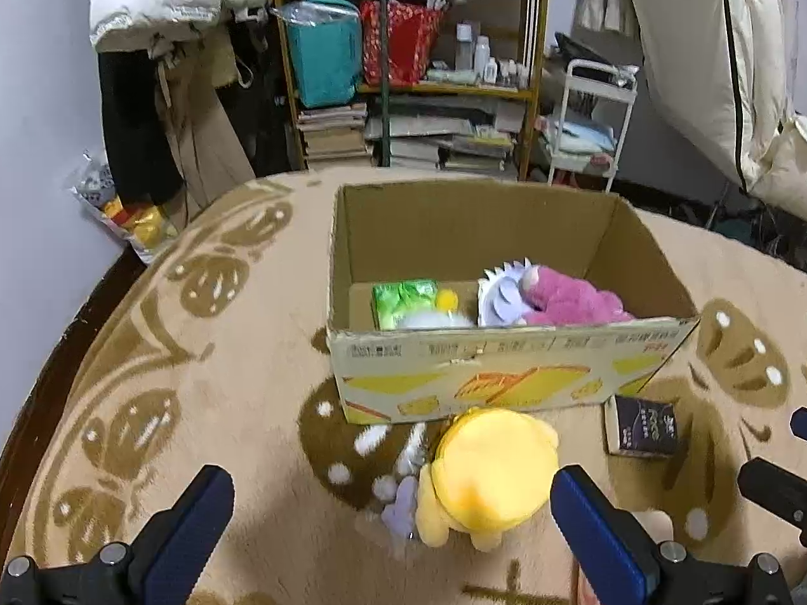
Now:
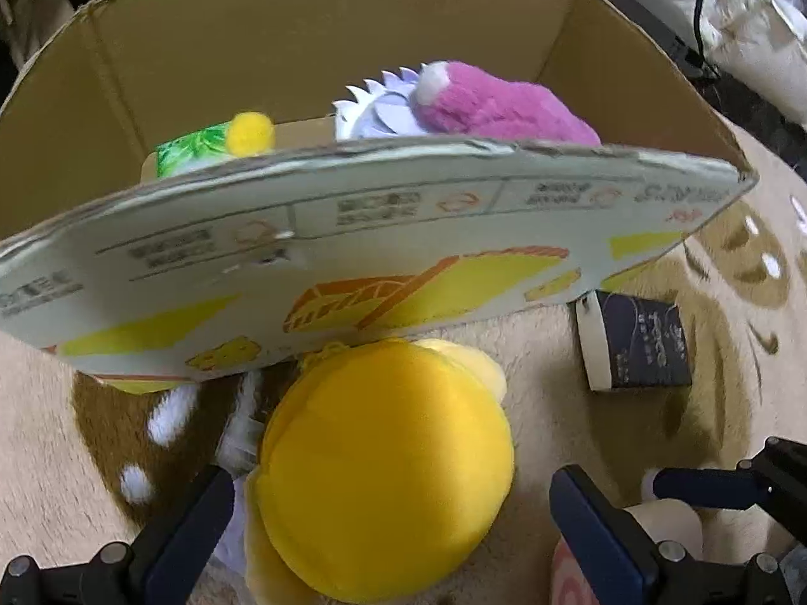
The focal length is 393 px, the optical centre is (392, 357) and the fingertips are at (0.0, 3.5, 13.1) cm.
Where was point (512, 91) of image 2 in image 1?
[568, 285]
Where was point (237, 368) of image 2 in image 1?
[417, 417]
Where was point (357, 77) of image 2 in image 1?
[489, 263]
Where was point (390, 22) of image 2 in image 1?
[507, 228]
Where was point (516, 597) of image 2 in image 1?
[556, 569]
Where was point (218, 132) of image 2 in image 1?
[412, 287]
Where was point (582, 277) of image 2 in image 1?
[604, 385]
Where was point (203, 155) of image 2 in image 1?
[407, 300]
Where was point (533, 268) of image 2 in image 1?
[573, 377]
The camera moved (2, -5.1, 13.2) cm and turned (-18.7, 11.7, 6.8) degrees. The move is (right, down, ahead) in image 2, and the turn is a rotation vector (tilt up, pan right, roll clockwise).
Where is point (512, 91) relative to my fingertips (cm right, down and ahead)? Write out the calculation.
In image 1: (568, 285)
Lens distortion: too large to triangulate
Depth by eye ≈ 11.2 cm
Right of the camera ≈ 4.3 cm
Down from the camera ≈ -9.5 cm
Offset = (right, down, depth) − fingertips = (4.3, -9.5, 11.2) − (0.0, 3.5, 13.1) = (4.3, -13.0, -1.9) cm
Between the fingers? no
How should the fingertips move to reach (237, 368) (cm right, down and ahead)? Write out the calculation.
In image 1: (417, 417)
Lens distortion: too large to triangulate
Depth by eye ≈ 14.2 cm
Right of the camera ≈ -5.9 cm
Down from the camera ≈ 0.4 cm
Offset = (right, down, depth) − fingertips = (-5.9, 0.4, 14.2) − (0.0, 3.5, 13.1) = (-5.9, -3.1, 1.1) cm
Between the fingers? no
